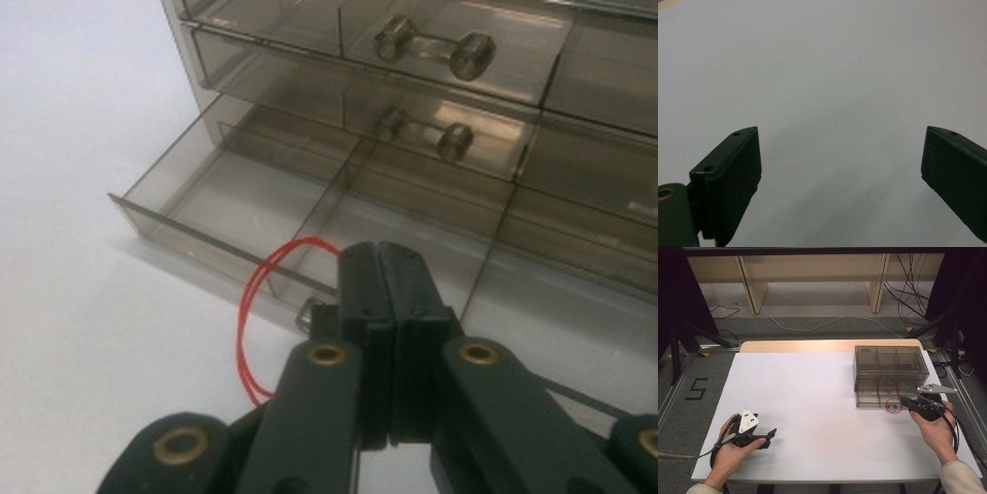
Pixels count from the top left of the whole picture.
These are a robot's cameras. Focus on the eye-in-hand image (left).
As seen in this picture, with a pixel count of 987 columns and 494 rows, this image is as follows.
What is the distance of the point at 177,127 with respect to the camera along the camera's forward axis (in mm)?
264

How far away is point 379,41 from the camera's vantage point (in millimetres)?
143

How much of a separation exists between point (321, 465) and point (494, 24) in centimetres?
12.9

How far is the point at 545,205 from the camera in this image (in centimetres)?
19.2

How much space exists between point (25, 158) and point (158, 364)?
0.531 feet

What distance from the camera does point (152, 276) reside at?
8.01 inches

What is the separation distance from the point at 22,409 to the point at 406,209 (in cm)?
17.7

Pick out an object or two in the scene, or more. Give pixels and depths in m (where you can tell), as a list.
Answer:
- clear dumbbell-shaped handle (434, 50)
- lowest drawer (329, 222): 0.214 m

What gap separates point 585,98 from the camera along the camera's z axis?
0.439ft

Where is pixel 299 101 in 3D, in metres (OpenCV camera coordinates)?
(-0.012, -0.062, 0.194)

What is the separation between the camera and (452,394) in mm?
67

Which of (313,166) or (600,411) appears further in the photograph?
(313,166)

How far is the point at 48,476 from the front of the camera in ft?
0.515

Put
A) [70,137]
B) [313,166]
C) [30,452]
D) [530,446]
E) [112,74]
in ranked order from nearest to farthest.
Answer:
[530,446]
[30,452]
[313,166]
[70,137]
[112,74]

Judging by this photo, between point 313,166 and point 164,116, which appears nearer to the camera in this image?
point 313,166

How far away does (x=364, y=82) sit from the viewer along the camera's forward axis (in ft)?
0.556

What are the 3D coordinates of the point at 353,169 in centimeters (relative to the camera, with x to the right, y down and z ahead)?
(1.2, -3.7, 21.7)

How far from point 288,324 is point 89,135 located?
0.175m
